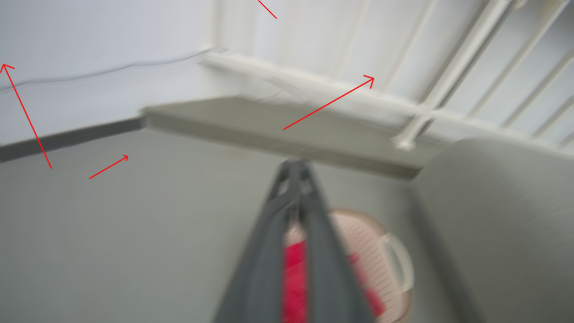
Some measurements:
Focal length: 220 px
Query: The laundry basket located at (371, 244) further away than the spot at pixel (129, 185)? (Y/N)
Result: N
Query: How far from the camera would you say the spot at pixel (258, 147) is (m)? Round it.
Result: 0.78 m from the camera.
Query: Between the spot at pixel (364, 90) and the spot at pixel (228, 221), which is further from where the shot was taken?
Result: Looks like the spot at pixel (364, 90).
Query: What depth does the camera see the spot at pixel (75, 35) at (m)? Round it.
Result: It's about 0.48 m away.
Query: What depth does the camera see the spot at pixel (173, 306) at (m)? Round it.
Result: Roughly 0.40 m from the viewpoint.
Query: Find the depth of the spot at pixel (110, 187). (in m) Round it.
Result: It's 0.54 m away.
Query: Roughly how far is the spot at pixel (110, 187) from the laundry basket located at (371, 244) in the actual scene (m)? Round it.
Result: Best guess: 0.65 m.
